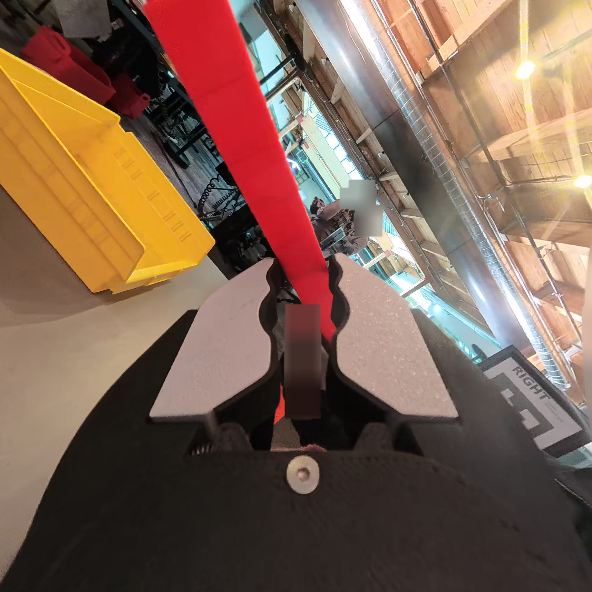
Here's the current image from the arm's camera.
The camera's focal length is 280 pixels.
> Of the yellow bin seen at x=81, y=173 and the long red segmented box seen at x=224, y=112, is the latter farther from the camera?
no
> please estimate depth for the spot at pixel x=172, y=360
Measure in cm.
7.7cm
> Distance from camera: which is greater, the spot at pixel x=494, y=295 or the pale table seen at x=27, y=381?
the spot at pixel x=494, y=295
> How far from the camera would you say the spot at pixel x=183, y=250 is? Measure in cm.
53.0cm
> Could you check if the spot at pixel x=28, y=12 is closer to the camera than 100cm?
no
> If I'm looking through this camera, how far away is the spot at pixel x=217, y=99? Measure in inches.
3.2in
